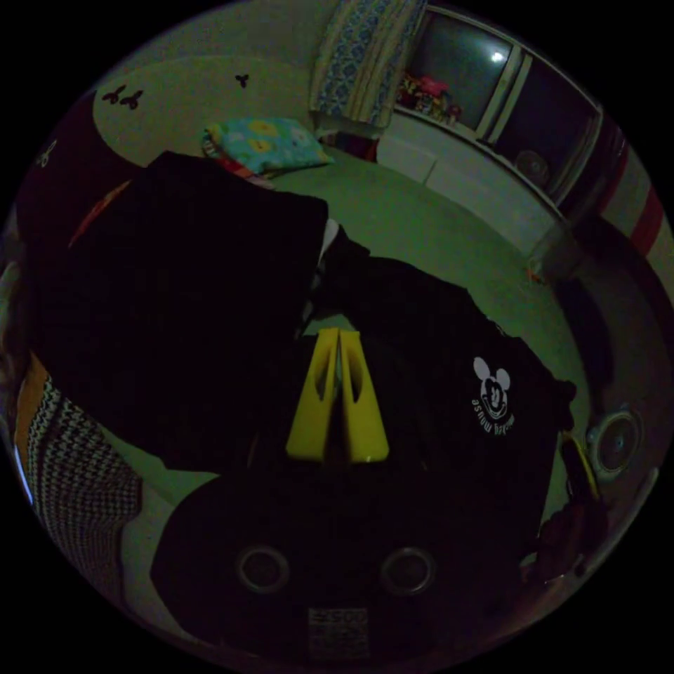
1. How far away from the viewer does the surface at (481, 347) sit?
a) 8.8 in
b) 16.9 in
b) 16.9 in
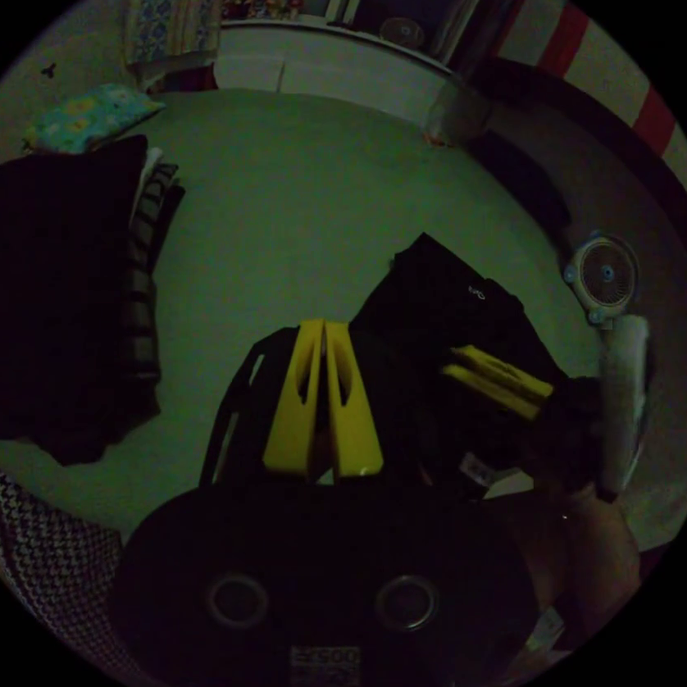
2. How far away from the viewer does the surface at (181, 375) sit?
a) 5.2 in
b) 2.8 in
c) 9.7 in
c) 9.7 in
